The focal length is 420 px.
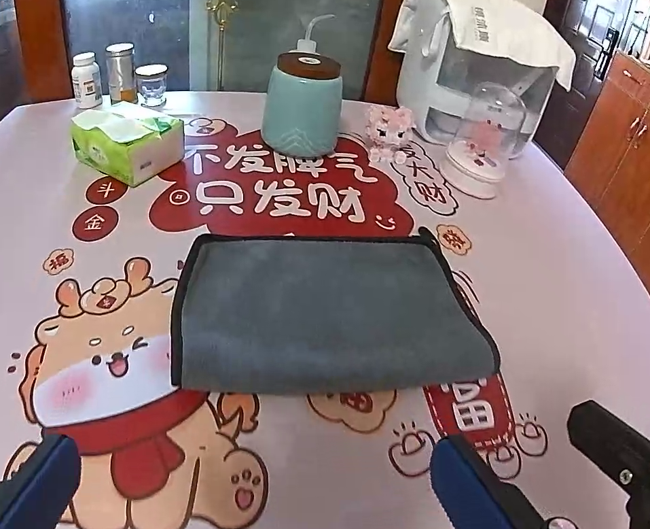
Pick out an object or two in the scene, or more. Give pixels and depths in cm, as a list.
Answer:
- white cloth (501, 26): 56.5 cm
- green tissue box (125, 149): 45.2 cm
- brown wooden lid (309, 66): 52.6 cm

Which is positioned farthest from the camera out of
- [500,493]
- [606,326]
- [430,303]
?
[606,326]

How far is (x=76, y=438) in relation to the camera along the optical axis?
26.2cm

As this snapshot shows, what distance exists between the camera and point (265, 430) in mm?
306

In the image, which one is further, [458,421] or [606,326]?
[606,326]

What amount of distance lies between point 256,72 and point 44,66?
1.412 ft

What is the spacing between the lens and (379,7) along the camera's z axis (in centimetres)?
71.9

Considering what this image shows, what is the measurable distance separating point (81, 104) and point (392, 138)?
1.801 ft

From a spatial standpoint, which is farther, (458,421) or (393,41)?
(393,41)

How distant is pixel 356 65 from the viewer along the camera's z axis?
80.9 centimetres

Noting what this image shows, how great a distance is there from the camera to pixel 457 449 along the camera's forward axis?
100mm

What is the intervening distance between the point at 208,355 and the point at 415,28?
670 mm

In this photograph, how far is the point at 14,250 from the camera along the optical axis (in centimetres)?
38.3

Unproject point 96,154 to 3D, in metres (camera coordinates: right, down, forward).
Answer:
(-0.295, -0.157, 0.484)

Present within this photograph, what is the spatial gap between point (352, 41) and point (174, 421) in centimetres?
76.9

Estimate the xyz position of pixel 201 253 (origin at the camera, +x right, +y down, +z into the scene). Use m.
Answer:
(-0.125, -0.013, 0.412)

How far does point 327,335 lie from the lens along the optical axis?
1.211 feet

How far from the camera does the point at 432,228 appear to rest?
54.3cm
